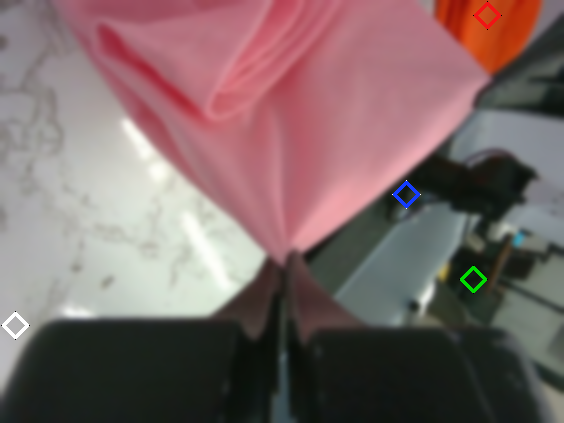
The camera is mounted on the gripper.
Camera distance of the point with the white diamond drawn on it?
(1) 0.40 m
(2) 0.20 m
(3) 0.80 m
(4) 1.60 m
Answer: (2)
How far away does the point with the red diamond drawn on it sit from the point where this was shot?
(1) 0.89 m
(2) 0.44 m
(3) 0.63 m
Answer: (2)
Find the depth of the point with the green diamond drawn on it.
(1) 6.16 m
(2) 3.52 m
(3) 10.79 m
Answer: (2)
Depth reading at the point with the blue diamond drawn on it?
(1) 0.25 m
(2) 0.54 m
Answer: (2)
